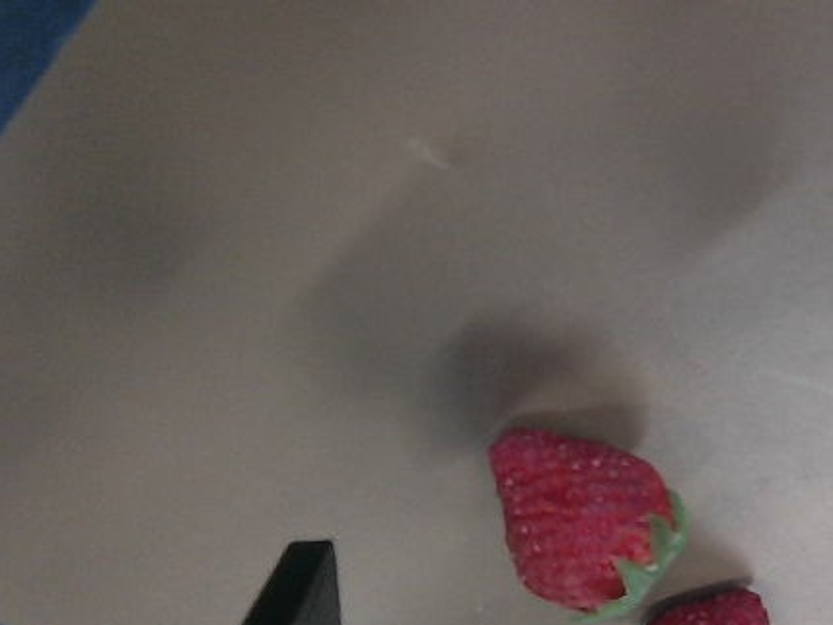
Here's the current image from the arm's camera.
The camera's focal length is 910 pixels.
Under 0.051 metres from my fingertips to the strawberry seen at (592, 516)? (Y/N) Y.
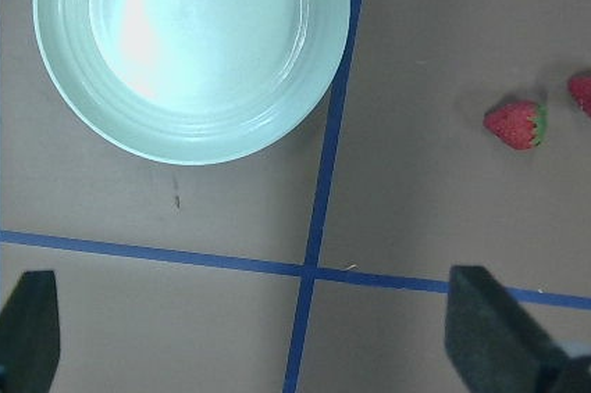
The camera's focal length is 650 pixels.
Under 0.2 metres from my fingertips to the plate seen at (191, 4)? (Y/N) N.
